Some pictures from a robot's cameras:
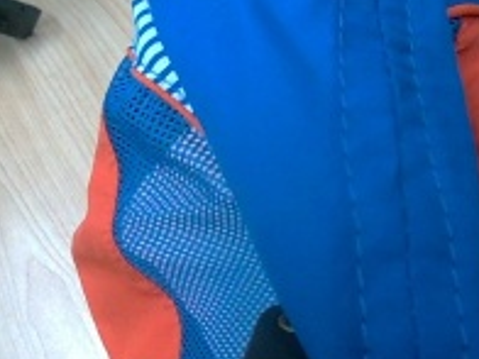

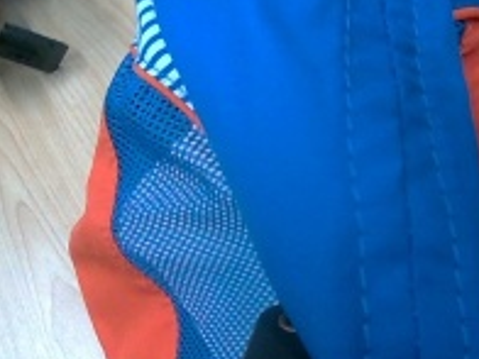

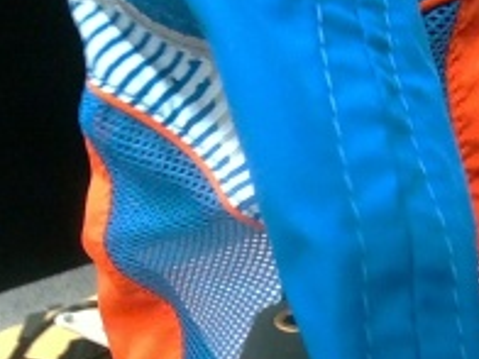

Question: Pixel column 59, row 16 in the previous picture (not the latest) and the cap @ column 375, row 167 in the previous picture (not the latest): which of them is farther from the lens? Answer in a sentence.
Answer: Of pixel column 59, row 16 in the previous picture (not the latest) and the cap @ column 375, row 167 in the previous picture (not the latest), the one farther from the camera is pixel column 59, row 16 in the previous picture (not the latest).

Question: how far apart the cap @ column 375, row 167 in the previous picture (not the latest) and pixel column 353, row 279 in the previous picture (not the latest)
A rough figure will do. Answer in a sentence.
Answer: The segment joining the cap @ column 375, row 167 in the previous picture (not the latest) and pixel column 353, row 279 in the previous picture (not the latest) has a length of 16 mm.

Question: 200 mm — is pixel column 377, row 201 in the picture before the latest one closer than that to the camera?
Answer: Yes

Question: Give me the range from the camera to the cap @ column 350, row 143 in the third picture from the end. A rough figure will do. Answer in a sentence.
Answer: The camera sees the cap @ column 350, row 143 in the third picture from the end at a depth of 75 mm.

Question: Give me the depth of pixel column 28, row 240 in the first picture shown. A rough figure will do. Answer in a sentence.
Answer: Seen from the camera, pixel column 28, row 240 in the first picture shown lies at a depth of 299 mm.

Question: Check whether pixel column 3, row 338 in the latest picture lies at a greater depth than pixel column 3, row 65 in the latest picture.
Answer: No

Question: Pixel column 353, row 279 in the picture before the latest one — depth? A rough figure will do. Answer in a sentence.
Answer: The distance between the camera and pixel column 353, row 279 in the picture before the latest one comes out to 68 mm.

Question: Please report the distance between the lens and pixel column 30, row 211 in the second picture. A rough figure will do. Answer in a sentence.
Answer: Pixel column 30, row 211 in the second picture sits 334 mm from the camera.

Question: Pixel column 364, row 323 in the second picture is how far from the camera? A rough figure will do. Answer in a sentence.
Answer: Seen from the camera, pixel column 364, row 323 in the second picture lies at a depth of 66 mm.

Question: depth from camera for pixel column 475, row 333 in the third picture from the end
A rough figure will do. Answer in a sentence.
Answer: Pixel column 475, row 333 in the third picture from the end lies at roughly 64 mm from the camera.

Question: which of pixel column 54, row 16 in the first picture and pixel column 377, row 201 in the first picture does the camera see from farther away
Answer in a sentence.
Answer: Of pixel column 54, row 16 in the first picture and pixel column 377, row 201 in the first picture, the more distant from the viewpoint is pixel column 54, row 16 in the first picture.

